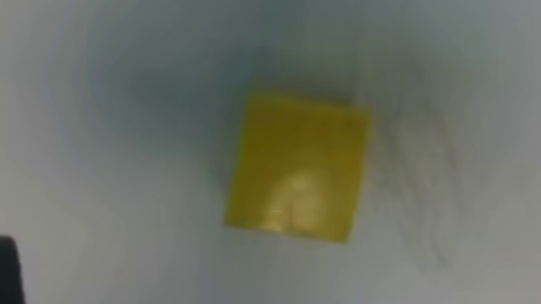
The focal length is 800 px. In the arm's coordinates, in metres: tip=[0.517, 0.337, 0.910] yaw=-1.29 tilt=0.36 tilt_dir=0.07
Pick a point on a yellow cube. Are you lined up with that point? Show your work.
Yellow cube: at (302, 147)
Spot straight below the gripper: (277, 144)
Error right in the picture ≈ 0.007 m
Error up in the picture ≈ -0.001 m
Picture right, in the arm's axes = (cos(yaw), sin(yaw)) = (cos(-1.29), sin(-1.29)) = (0.277, -0.961)
Picture up, in the arm's axes = (-sin(yaw), cos(yaw)) = (0.961, 0.277)
Move = error right · picture right + error up · picture up = 0.007 · (0.277, -0.961) + (-0.001) · (0.961, 0.277) = (0.001, -0.007) m
Goal = tip + move = (0.517, 0.337) + (0.001, -0.007) = (0.518, 0.330) m
Length of the move = √(0.001² + (-0.007)²) = 0.007 m
Lined up (within 0.02 m)? 0.007 < 0.02, so yes
